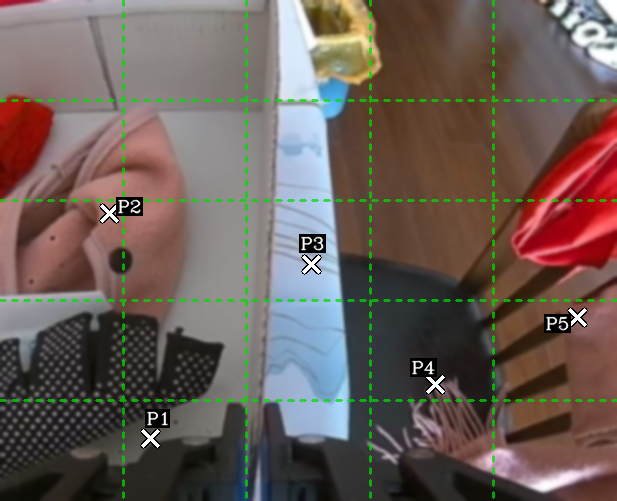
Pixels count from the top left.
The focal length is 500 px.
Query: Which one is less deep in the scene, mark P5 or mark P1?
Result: Mark P1, by the look of it.
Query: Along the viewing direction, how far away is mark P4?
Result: 54.3 cm, roughly.
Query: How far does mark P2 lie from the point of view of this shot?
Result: It's 20.8 cm away.
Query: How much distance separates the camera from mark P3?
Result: Mark P3 sits about 26.0 cm away.
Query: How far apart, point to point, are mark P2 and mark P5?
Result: Approximately 39.4 cm.
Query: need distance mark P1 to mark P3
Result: I'd say 11.9 cm.
